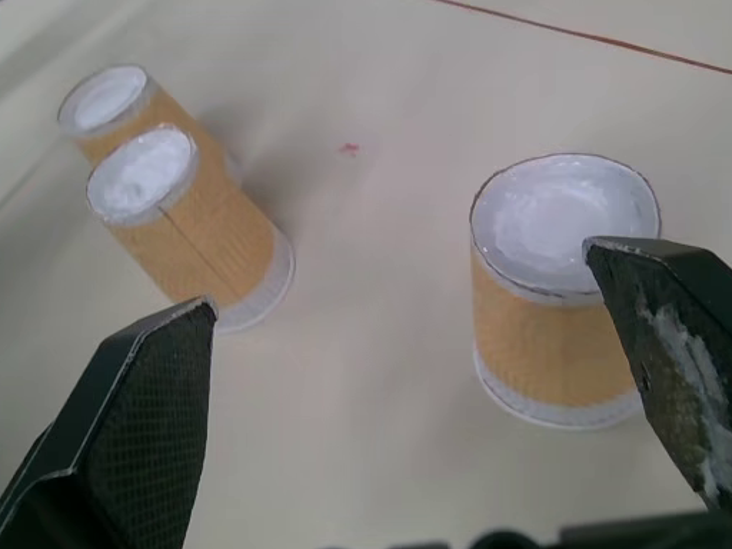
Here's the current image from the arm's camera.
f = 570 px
[request] How far into the scene is the surface at (664, 338), counting from the camera?
[reply] approx. 3.1 inches
[request] How far into the scene is the surface at (122, 240), counting from the camera?
[reply] approx. 9.2 inches
[request] How far into the scene is the surface at (119, 29), counting from the camera?
[reply] approx. 18.4 inches
[request] How far into the scene is the surface at (598, 175), counting from the camera?
[reply] approx. 6.8 inches
[request] How far into the scene is the surface at (572, 219), counting from the camera?
[reply] approx. 6.6 inches
[request] How far into the scene is the surface at (183, 116), counting from the camera?
[reply] approx. 11.7 inches
[request] Is the surface at (90, 461) in excess of 0.98 inches from the lens? (Y/N)
[reply] Y
